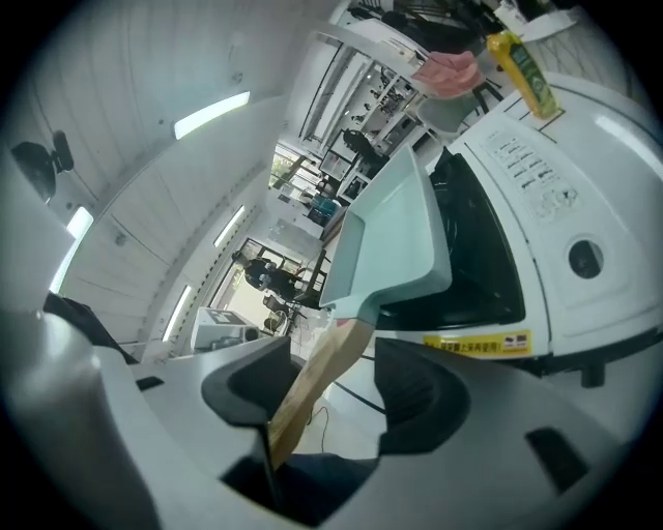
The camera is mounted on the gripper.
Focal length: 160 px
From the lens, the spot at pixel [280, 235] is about 4.94 m away.
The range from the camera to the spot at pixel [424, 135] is 1.97 m.
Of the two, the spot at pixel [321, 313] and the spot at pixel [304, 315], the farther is the spot at pixel [304, 315].
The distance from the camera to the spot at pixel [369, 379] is 0.23 m.
